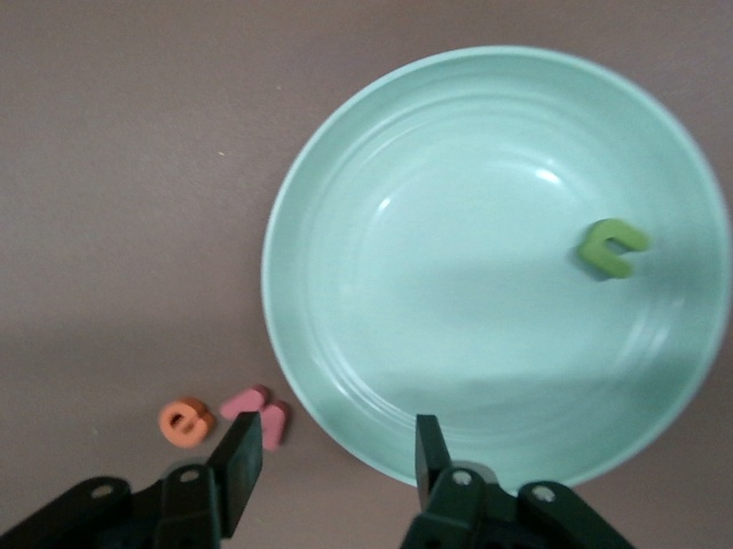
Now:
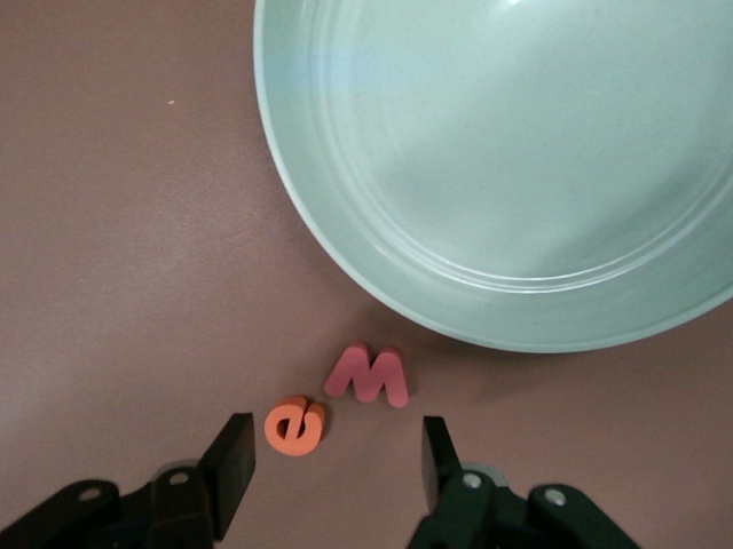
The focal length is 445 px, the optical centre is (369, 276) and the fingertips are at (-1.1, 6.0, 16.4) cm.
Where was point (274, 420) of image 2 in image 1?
[171, 411]
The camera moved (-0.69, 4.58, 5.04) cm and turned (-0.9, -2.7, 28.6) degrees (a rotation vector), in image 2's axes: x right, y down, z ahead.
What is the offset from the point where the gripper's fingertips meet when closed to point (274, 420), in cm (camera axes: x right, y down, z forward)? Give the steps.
Same point in image 1: (171, 411)
Lens distortion: small
Corrected for the turn = (171, 411) rotated by (0.9, 2.7, -28.6) degrees = (280, 473)
Shift in y = 473 - 420 = 53 px
Pixels from centre = 473 - 276 = 197 px
Depth = (focal length * move down - pixels from centre * move ahead) / shift = (445 * 4.58 - 197 * 5.04) / 53 = (2038.1 - 992.88) / 53 = 1045.22 / 53 = 19.7 cm
Right of the camera = (x - centre x) * depth / focal length = (274 - 369) * 19.7 / 445 = -4.2 cm
Down from the camera = (y - centre y) * depth / focal length = (420 - 276) * 19.7 / 445 = 6.4 cm
Offset = (right, down, depth) - fingertips = (-4.2, 6.4, 19.7) - (-1.1, 6.0, 16.4) = (-3.1, 0.4, 3.3) cm
Between the fingers? no
